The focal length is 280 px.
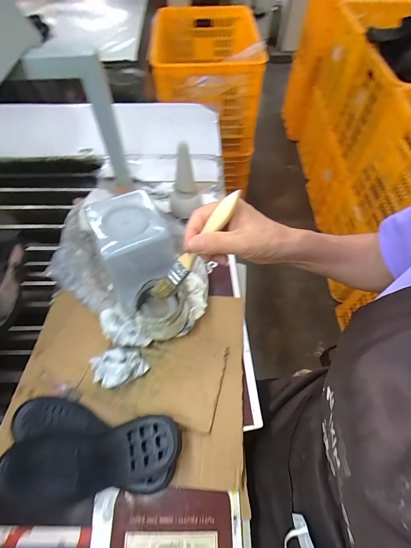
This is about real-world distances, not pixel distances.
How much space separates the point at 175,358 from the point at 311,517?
0.233 metres

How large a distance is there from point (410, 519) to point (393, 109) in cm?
117.7

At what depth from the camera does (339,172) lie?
1316mm

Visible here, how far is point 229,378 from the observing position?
39.0 cm

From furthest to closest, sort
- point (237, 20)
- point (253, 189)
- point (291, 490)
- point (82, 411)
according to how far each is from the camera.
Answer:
point (253, 189) > point (237, 20) > point (82, 411) > point (291, 490)

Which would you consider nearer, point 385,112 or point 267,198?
point 385,112

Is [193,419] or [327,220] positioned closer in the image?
[193,419]

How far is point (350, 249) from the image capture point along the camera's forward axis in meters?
0.335

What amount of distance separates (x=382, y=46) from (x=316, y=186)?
2.279 feet

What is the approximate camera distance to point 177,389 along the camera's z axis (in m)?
0.376

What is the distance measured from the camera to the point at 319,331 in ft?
4.242

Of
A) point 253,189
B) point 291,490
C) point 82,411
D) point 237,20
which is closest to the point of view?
point 291,490

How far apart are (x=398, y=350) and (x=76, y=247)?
19.05 inches

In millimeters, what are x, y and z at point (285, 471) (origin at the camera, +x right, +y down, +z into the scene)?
(100, 246, 344)

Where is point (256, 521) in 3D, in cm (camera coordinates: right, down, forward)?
(6.6, 32.1, 35.8)

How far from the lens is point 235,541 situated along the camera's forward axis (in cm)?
31.4

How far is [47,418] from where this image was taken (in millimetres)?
363

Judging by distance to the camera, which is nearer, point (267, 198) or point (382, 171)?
point (382, 171)

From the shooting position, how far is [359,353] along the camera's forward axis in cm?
20.8

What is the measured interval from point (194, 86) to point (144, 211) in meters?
0.929

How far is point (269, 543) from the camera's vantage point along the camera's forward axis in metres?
0.338

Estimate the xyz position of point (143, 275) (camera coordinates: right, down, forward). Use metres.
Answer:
(-0.091, 0.003, 0.403)

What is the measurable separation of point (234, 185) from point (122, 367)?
1326mm
